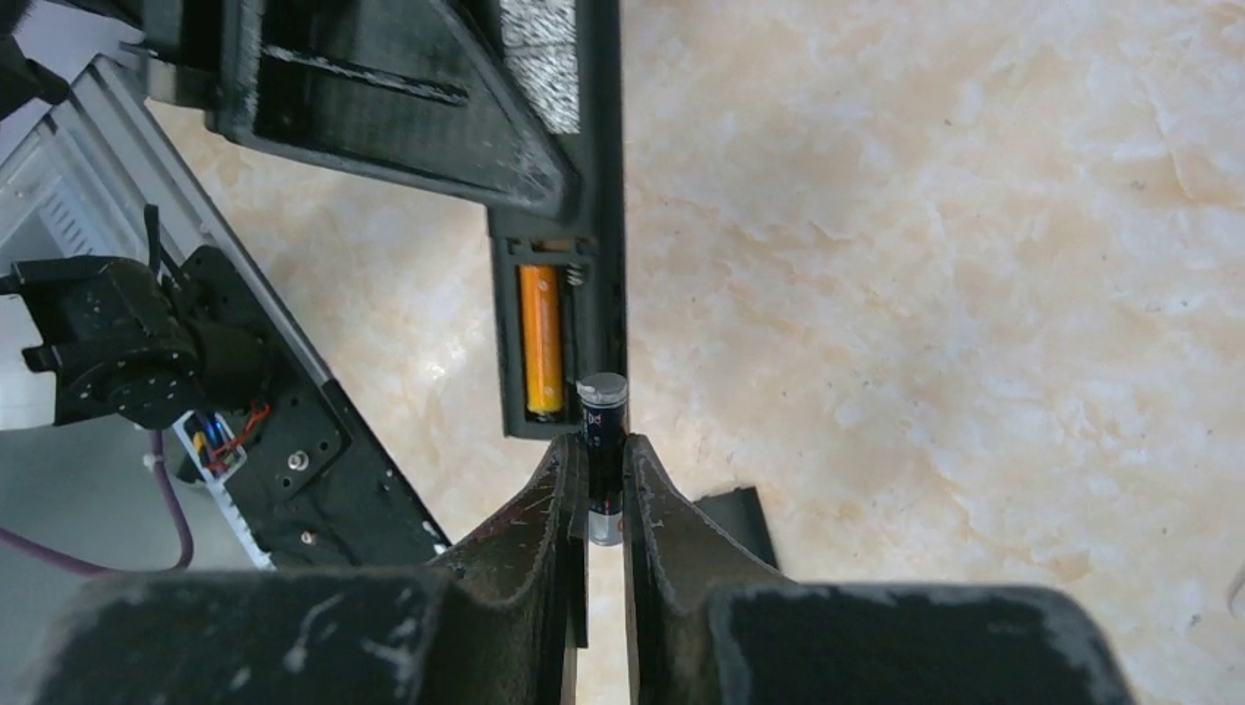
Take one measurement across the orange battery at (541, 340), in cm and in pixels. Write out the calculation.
Physical size ≈ 4.2 cm
Edges: (537, 267), (546, 413)
Size in pixels = √((546 − 537)² + (413 − 267)²) = 146 px
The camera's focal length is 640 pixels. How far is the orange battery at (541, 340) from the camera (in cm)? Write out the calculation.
Depth = focal length × physical size / size in pixels = 640 × 4.2 / 146 = 18.4 cm
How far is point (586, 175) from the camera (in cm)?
16.4
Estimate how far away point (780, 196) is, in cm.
37.9
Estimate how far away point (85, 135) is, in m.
0.524
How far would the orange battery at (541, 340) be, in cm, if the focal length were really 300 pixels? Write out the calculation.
Depth = focal length × physical size / size in pixels = 300 × 4.2 / 146 = 8.6 cm
